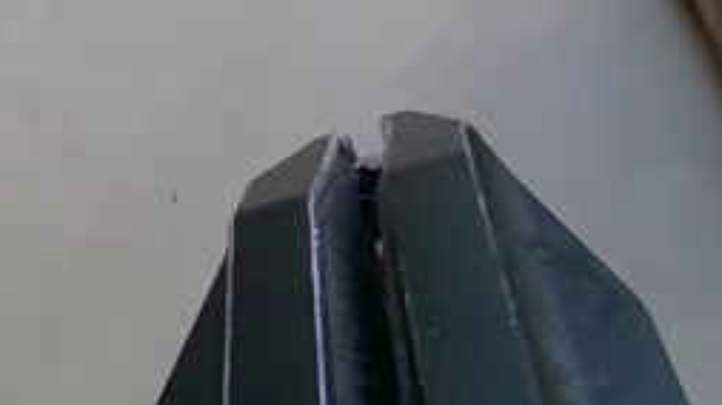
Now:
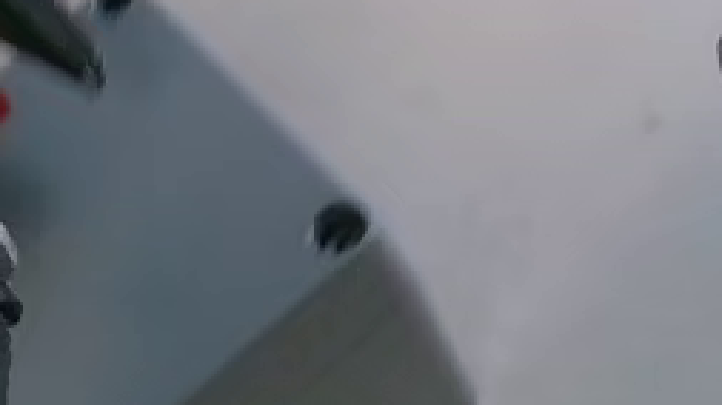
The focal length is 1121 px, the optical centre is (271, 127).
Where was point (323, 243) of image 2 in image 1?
moved
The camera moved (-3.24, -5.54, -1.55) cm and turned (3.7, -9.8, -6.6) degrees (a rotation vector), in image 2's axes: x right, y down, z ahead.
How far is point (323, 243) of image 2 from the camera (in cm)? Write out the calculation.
In image 1: it moved, so can't triangulate
Depth ≈ 14.4 cm
